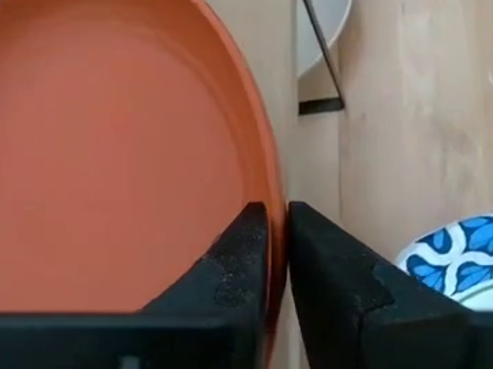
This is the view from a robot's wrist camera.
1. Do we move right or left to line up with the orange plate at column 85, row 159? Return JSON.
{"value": "left"}
